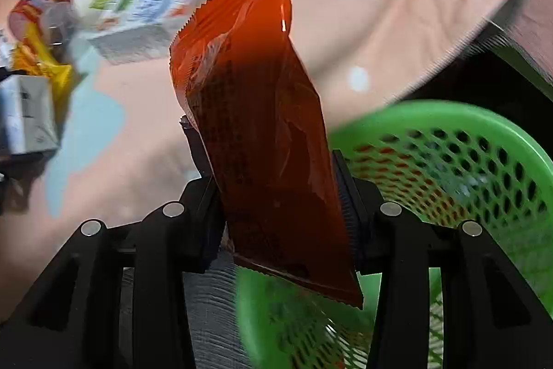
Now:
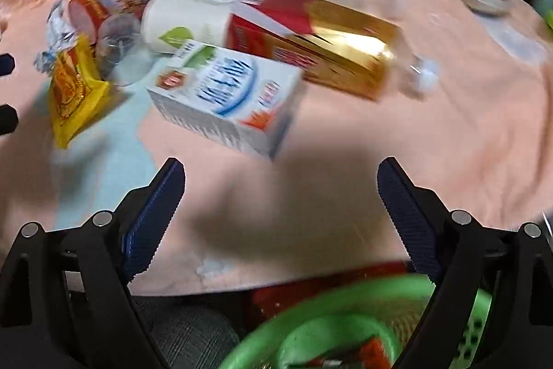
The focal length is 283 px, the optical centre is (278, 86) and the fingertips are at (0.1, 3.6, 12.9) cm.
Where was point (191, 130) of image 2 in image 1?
[135, 59]
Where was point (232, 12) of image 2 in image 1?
out of view
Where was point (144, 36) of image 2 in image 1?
[77, 10]
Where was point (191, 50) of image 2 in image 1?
[117, 1]
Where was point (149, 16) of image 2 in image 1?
out of view
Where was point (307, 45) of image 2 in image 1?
out of view
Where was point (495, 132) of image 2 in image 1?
out of view
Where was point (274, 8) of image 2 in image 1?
out of view
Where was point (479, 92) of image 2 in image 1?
out of view
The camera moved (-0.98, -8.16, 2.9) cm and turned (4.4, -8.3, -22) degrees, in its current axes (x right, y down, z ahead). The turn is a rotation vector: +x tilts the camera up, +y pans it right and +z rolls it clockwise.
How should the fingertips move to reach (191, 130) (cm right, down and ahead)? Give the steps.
In image 1: (135, 59)
Lens distortion: too large to triangulate
Depth ≈ 22.1 cm
Right of the camera ≈ -7.1 cm
Down from the camera ≈ 3.6 cm
Offset = (right, down, depth) - fingertips = (-7.1, 3.6, 22.1) - (0.1, 3.6, 12.9) = (-7.2, 0.0, 9.2) cm
Is that point where the fingertips would close? no
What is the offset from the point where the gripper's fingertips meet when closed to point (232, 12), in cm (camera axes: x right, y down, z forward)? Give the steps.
In image 1: out of view, so can't triangulate
Depth ≈ 23.4 cm
Right of the camera ≈ -4.0 cm
Down from the camera ≈ -6.3 cm
Offset = (right, down, depth) - fingertips = (-4.0, -6.3, 23.4) - (0.1, 3.6, 12.9) = (-4.1, -9.9, 10.5) cm
Is that point where the fingertips would close? no
